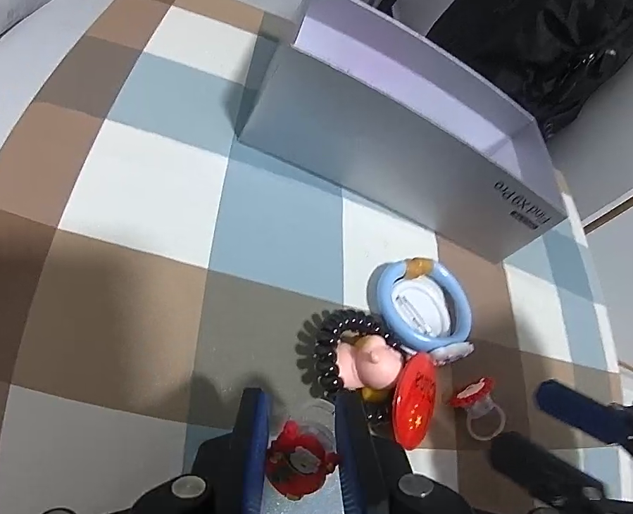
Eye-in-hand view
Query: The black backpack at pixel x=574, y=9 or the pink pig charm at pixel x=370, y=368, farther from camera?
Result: The black backpack
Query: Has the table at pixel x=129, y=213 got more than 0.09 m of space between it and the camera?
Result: Yes
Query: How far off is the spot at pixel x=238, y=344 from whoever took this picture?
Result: 0.162 m
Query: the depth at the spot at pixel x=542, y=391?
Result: 0.202 m
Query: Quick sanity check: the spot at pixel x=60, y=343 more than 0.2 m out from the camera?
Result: No
